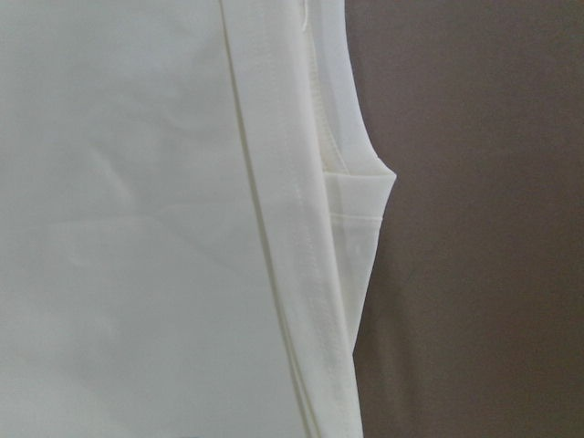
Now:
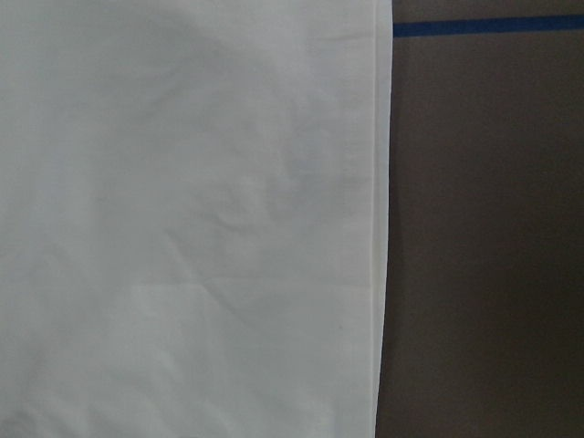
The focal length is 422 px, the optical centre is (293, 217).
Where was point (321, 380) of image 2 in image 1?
[334, 326]
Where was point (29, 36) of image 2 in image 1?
out of view
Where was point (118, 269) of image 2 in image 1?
[23, 208]
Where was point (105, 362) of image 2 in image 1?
[14, 346]
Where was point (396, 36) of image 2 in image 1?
out of view
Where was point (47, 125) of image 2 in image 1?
out of view
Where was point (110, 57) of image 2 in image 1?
out of view
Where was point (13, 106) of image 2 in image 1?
out of view
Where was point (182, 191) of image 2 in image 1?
[109, 88]
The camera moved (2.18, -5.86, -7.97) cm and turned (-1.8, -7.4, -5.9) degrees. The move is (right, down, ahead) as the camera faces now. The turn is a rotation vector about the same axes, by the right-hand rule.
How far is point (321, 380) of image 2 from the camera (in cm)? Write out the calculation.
In image 1: (334, 326)
Lens distortion: small
Corrected for the turn = (334, 326) rotated by (1.8, 7.4, 5.9) degrees = (378, 320)
Disparity in y = 320 - 380 = -60 px
Pixels from centre = 320 - 217 = 103 px
Depth = (focal length * move down - pixels from centre * move ahead) / disparity = (422 * (-5.86) - 103 * (-7.97)) / (-60) = (-2472.92 - (-820.91)) / (-60) = -1652.01 / (-60) = 27.5 cm
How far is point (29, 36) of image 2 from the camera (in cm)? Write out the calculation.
In image 1: out of view, so can't triangulate
Estimated depth ~ 31.1 cm
